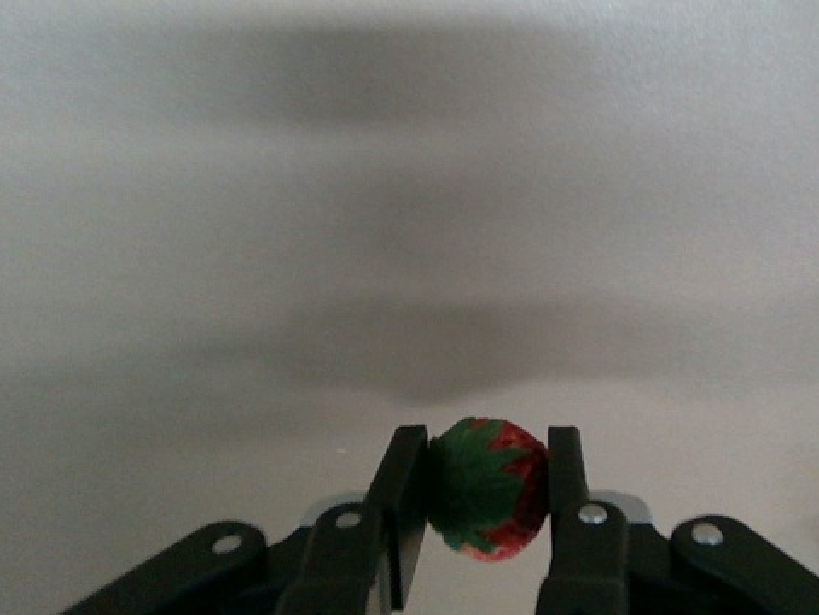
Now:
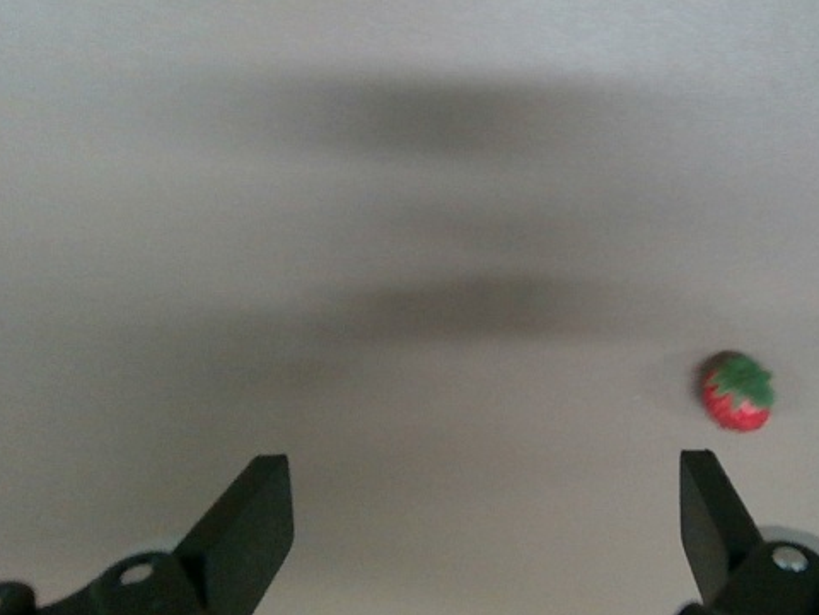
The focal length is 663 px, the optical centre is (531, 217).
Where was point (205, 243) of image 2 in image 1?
[213, 438]
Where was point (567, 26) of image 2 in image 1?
[676, 153]
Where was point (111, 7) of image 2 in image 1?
[64, 157]
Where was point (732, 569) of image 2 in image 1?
on the gripper
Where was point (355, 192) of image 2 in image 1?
[407, 367]
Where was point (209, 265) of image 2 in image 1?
[219, 464]
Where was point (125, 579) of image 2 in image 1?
on the gripper
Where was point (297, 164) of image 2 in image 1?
[329, 339]
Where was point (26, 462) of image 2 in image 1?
out of view
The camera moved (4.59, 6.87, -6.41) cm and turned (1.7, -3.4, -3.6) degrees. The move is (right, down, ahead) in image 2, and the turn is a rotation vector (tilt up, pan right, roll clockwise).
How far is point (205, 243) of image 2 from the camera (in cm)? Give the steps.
In image 1: (213, 438)
Lens distortion: small
With the camera's turn undone = (213, 438) rotated by (-1.7, 3.4, 3.6) degrees = (244, 435)
Shift in y = 435 - 243 = 192 px
Pixels from centre = 435 - 217 = 218 px
Depth = (focal length · move down - pixels from centre · move ahead) / shift = (663 · 6.87 - 218 · (-6.41)) / 192 = (4554.81 - (-1397.38)) / 192 = 5952.19 / 192 = 31.0 cm
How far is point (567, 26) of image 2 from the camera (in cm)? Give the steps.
In image 1: (676, 153)
Lens distortion: small
With the camera's turn undone = (676, 153) rotated by (-1.7, 3.4, 3.6) degrees = (721, 183)
Shift in y = 183 - 26 = 157 px
Pixels from centre = 183 - 217 = -34 px
Depth = (focal length · move down - pixels from centre · move ahead) / shift = (663 · 6.87 - (-34) · (-6.41)) / 157 = (4554.81 - 217.94) / 157 = 4336.87 / 157 = 27.6 cm
